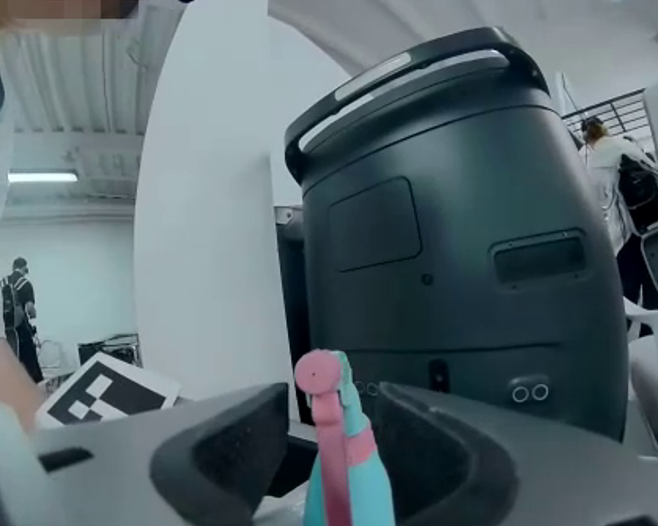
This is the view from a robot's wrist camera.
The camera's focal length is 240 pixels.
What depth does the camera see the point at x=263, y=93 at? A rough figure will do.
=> 19 in
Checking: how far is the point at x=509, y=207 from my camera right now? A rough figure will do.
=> 10 in
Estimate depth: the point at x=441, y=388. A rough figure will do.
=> 11 in
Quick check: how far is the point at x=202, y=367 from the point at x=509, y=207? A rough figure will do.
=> 19 in
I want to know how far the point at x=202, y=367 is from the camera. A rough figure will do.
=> 13 in
